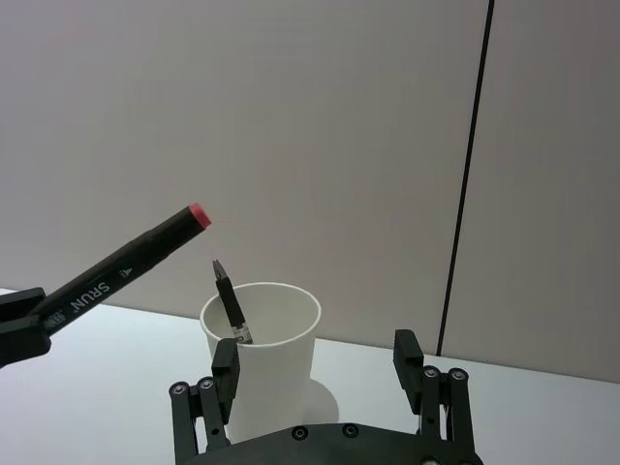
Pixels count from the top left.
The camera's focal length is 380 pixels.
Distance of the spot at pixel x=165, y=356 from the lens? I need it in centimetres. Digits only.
42.0
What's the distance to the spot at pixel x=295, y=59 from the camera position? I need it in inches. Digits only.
13.5
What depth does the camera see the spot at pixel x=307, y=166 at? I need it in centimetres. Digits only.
37.5
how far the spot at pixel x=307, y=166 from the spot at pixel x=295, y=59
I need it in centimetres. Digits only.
9.7
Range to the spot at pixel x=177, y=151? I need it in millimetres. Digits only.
404
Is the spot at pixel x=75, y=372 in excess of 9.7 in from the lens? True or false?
True.
